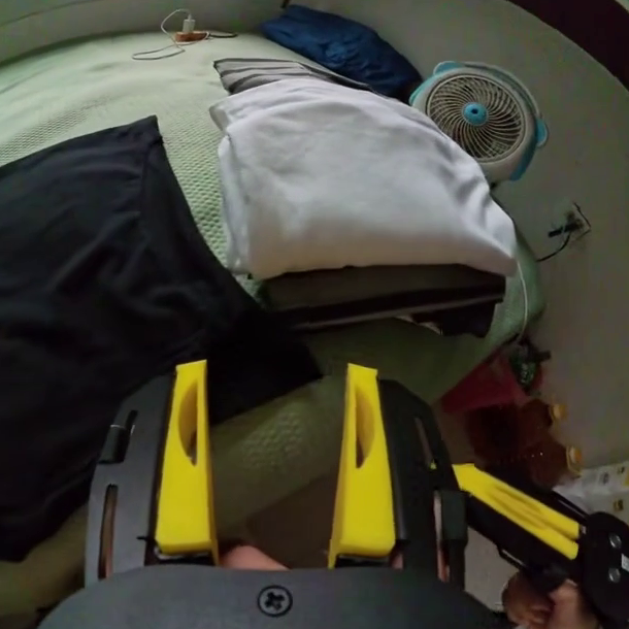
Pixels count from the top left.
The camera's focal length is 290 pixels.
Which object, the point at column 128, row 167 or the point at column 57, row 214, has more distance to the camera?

In terms of distance to the camera, between the point at column 128, row 167 and the point at column 57, row 214 the larger belongs to the point at column 128, row 167.

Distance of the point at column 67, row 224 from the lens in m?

The distance between the camera and the point at column 67, row 224 comes out to 0.204 m.

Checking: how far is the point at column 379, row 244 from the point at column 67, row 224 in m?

Straight-line distance, the point at column 379, row 244 to the point at column 67, row 224: 0.272 m.

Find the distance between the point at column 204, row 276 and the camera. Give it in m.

The point at column 204, row 276 lies at roughly 0.235 m from the camera.

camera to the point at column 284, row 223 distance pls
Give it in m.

The range from the camera to the point at column 284, row 223 is 0.193 m.

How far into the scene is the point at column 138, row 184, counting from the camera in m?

The point at column 138, row 184 appears at a camera distance of 0.254 m.

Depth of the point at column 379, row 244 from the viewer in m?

Looking through the camera, the point at column 379, row 244 is about 0.215 m away.

